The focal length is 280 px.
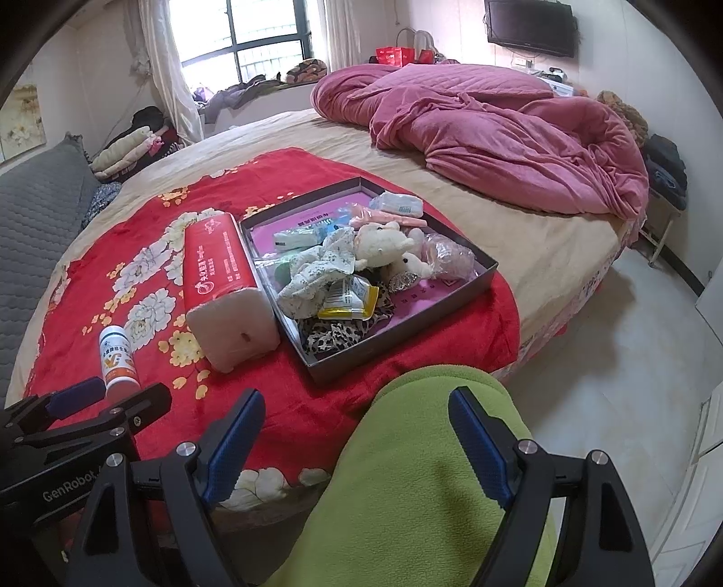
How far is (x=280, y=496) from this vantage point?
0.698ft

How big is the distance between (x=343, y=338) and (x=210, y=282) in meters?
0.130

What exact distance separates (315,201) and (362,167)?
22.4cm

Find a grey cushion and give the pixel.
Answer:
(32, 211)

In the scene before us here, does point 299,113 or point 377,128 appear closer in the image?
point 377,128

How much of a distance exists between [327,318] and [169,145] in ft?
7.038

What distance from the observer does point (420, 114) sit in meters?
0.500

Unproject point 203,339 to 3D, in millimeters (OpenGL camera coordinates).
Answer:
(-138, -21, -219)

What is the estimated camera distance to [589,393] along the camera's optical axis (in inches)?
24.50

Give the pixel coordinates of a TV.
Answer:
(531, 27)

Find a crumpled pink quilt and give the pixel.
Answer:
[475, 135]

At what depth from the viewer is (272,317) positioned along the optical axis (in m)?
0.249

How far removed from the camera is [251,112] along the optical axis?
7.059 ft

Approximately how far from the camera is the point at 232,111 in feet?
6.688

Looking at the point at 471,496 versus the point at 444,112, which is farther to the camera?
the point at 444,112

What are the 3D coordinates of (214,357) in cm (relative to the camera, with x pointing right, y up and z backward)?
(-13.7, -4.0, -23.6)

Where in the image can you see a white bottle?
(118,361)

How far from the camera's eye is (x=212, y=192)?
0.580m

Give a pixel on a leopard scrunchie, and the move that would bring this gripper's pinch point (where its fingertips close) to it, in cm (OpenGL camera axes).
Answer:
[334,337], offset (-2.2, 1.8, -10.9)

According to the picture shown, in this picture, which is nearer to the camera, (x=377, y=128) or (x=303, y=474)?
(x=303, y=474)

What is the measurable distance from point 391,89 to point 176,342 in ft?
2.897

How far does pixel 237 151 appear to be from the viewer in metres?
0.894

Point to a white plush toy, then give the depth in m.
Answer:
[384,244], 0.242 m
